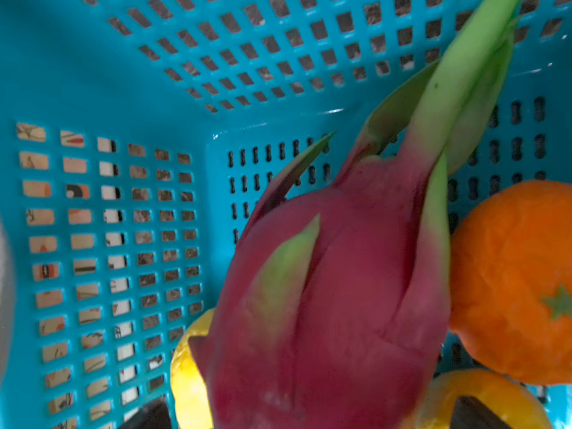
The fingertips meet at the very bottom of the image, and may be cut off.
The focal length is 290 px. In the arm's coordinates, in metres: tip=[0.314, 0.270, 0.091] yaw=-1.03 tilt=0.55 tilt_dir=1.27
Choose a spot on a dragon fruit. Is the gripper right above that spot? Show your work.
Dragon fruit: at (314, 357)
Going straight down, the gripper lands at: (309, 414)
Offset right in the image: about 0.007 m
Offset up in the image: about 0.024 m
Image right, in the arm's axes = (cos(yaw), sin(yaw)) = (cos(-1.03), sin(-1.03)) = (0.515, -0.857)
Image up, in the arm's axes = (-sin(yaw), cos(yaw)) = (0.857, 0.515)
Move = offset right * image right + offset up * image up = 0.007 * (0.515, -0.857) + 0.024 * (0.857, 0.515) = (0.024, 0.006) m
Target = tip + move = (0.314, 0.270) + (0.024, 0.006) = (0.338, 0.276) m
Distance to move = sqrt(0.024^2 + 0.006^2) = 0.025 m
Lined up (within 0.02 m)? 0.025 >= 0.02, so no
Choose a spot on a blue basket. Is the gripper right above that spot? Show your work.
Blue basket: at (133, 103)
Going straight down, the gripper lands at: (309, 414)
Offset right in the image: about -0.104 m
Offset up in the image: about 0.114 m
Image right, in the arm's axes = (cos(yaw), sin(yaw)) = (cos(-1.03), sin(-1.03)) = (0.515, -0.857)
Image up, in the arm's axes = (-sin(yaw), cos(yaw)) = (0.857, 0.515)
Move = offset right * image right + offset up * image up = -0.104 * (0.515, -0.857) + 0.114 * (0.857, 0.515) = (0.044, 0.148) m
Target = tip + move = (0.314, 0.270) + (0.044, 0.148) = (0.358, 0.418) m
Distance to move = sqrt(0.044^2 + 0.148^2) = 0.154 m
Lined up (within 0.02 m)? 0.154 >= 0.02, so no
